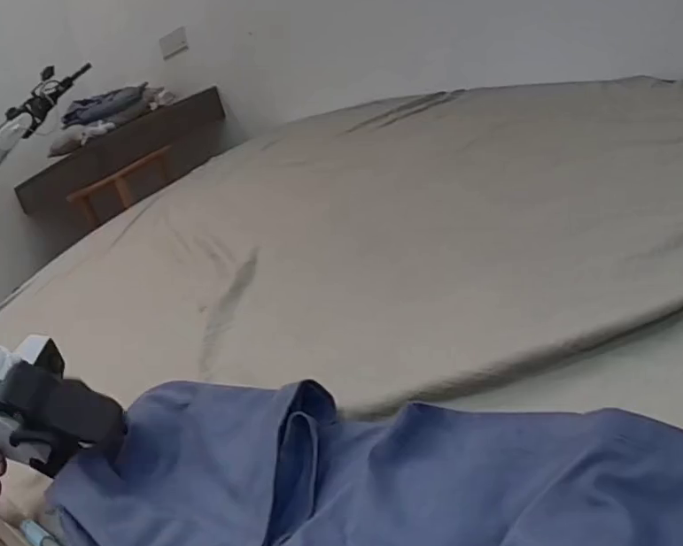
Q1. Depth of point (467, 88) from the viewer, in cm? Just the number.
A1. 146.3

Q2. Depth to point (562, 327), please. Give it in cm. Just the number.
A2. 33.5

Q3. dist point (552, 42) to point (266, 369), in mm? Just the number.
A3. 1272

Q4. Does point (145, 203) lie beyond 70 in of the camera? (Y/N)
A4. N

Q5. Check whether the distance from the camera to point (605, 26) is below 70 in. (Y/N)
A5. Y

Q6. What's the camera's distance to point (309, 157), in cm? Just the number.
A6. 117.5

